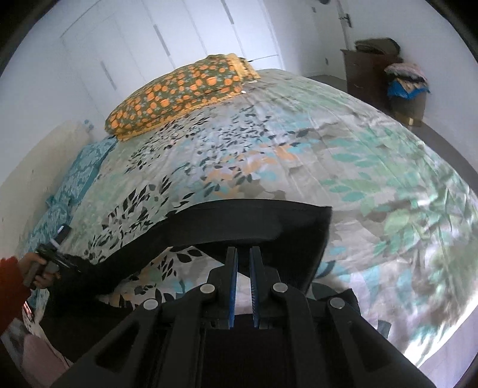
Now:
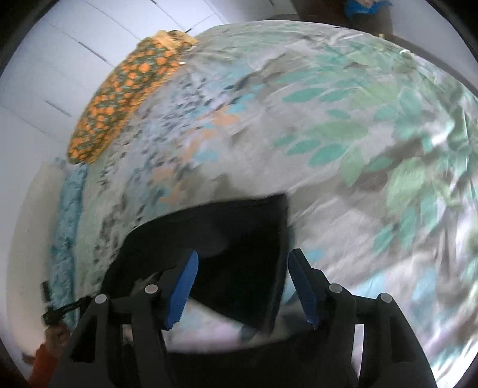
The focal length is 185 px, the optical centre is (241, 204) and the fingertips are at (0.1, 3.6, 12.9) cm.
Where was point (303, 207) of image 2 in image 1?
[335, 222]
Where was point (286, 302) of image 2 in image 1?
[318, 276]
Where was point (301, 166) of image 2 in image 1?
[337, 200]
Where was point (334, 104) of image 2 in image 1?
[363, 169]
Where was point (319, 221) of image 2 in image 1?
[344, 231]
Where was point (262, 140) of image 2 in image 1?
[313, 178]
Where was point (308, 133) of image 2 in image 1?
[344, 182]
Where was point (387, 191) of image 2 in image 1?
[385, 223]
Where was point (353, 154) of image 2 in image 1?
[368, 200]
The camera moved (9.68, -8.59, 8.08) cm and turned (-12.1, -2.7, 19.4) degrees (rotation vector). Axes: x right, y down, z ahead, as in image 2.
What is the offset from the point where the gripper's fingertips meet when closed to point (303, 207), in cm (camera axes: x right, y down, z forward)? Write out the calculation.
Same point in image 1: (335, 222)
Lens distortion: significant, but it mostly cancels in the depth
Corrected for the turn = (335, 222) rotated by (12.1, 2.7, -19.4) degrees = (342, 148)
Disparity in y = 148 − 207 = -59 px
Pixels from centre = 148 − 204 = -56 px
Depth = (focal length × move down − pixels from centre × move ahead) / disparity = (185 × (-8.59) − (-56) × 8.08) / (-59) = (-1589.15 − (-452.48)) / (-59) = -1136.67 / (-59) = 19.3 cm
Right of the camera ≈ 6.7 cm
Down from the camera ≈ 0.3 cm
Offset = (right, down, depth) − fingertips = (6.7, 0.3, 19.3) − (0.1, 3.6, 12.9) = (6.6, -3.3, 6.4) cm
Is that point where the fingertips would close? no
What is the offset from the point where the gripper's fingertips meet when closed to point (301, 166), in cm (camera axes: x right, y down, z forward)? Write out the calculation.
Same point in image 1: (337, 200)
Lens distortion: too large to triangulate
Depth ≈ 20.4 cm
Right of the camera ≈ 7.0 cm
Down from the camera ≈ -4.4 cm
Offset = (right, down, depth) − fingertips = (7.0, -4.4, 20.4) − (0.1, 3.6, 12.9) = (6.9, -8.0, 7.5) cm
Is that point where the fingertips would close? no
